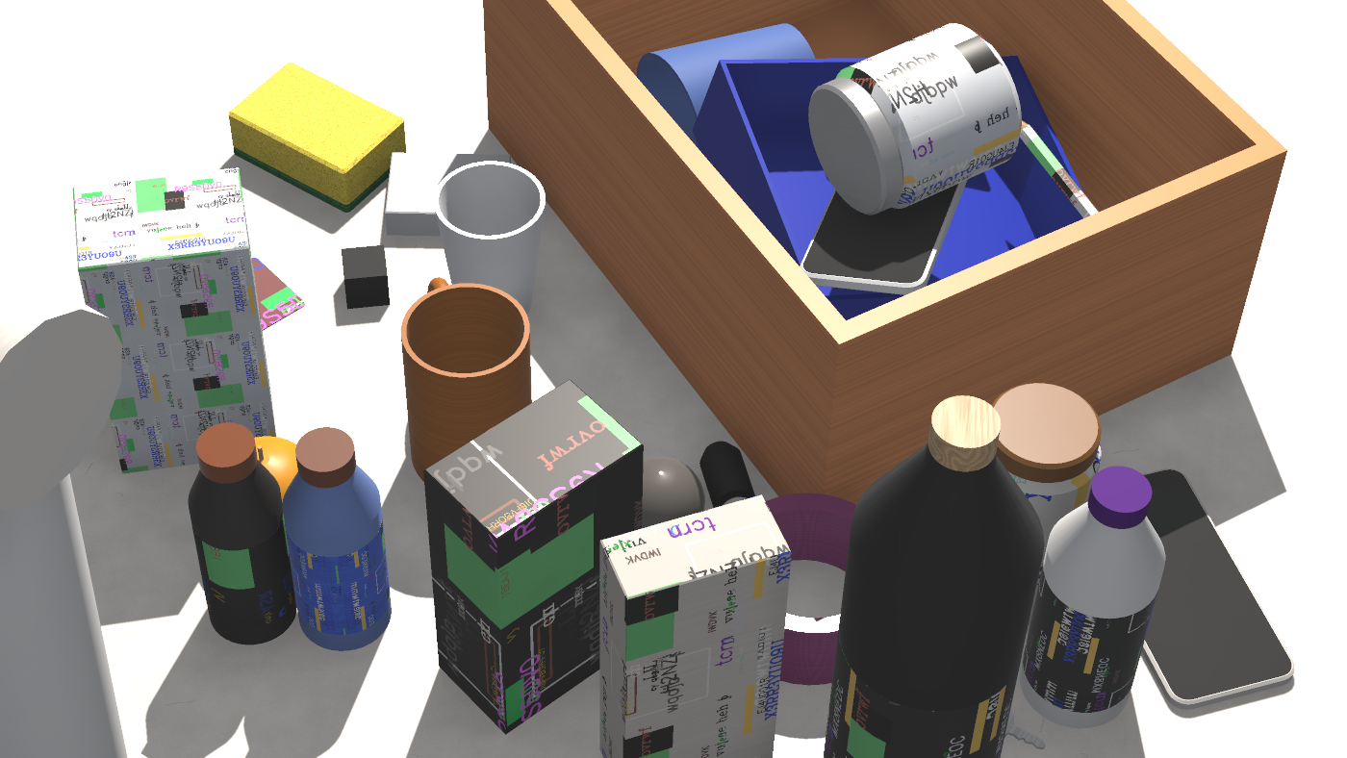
- How much is the distance from the block located at x=366, y=276 to the sponge located at x=317, y=137, in m? Digits only.
= 0.12
- Need depth of the surface at x=974, y=257 from the camera. Report lengths in m. Digits only.
= 1.57
- How far into the scene is the sponge located at x=317, y=137, counting from the camera, in m? Digits only.
= 1.61
- How far off is the surface at x=622, y=37 from whoever took this picture, in m? Digits only.
= 1.66
- Is it the case that the block located at x=366, y=276 lies farther from the camera than the bottle located at x=241, y=539?
= yes
- Give the 3D distance separating the surface at x=744, y=532 and the bottle located at x=241, y=539. Report lengths in m. Digits only.
= 0.28
- The surface at x=541, y=701 — depth, in m? Digits only.
= 1.36
